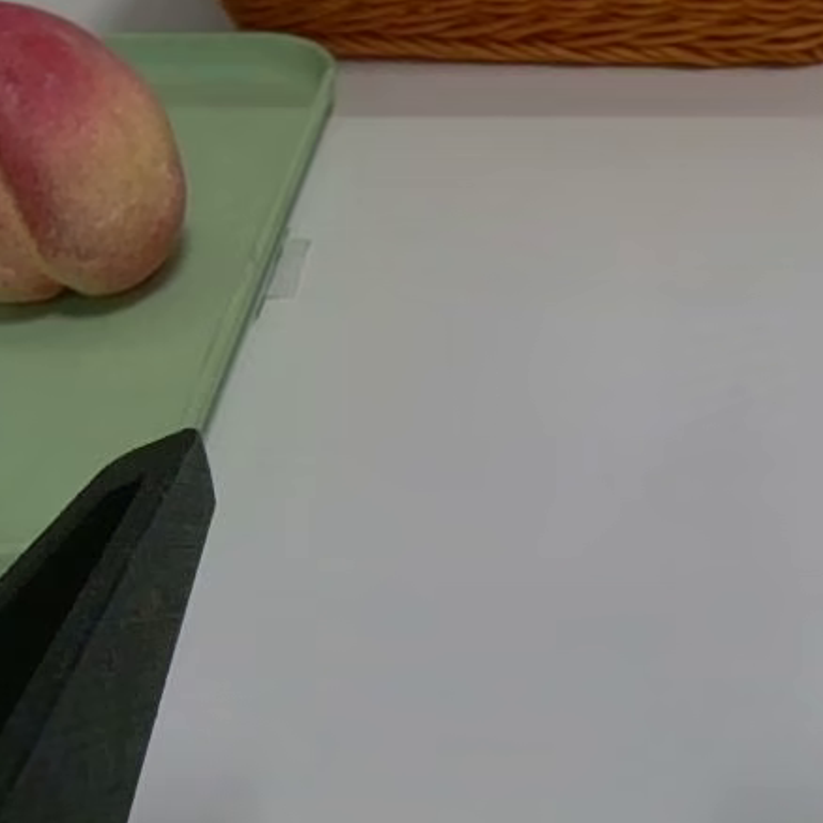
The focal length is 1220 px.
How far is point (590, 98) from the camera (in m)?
0.43
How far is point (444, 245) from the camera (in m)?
0.36
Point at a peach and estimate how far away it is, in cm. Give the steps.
Pixel: (34, 181)
Opposite edges: (17, 5), (43, 297)
Apparent size = sqrt((43 - 17)^2 + (297 - 5)^2) = 293 px
Actual size: about 7.0 cm
Distance = focal length * actual size / apparent size = 1220 * 7.0 / 293 = 29.1 cm
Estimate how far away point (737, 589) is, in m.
0.26
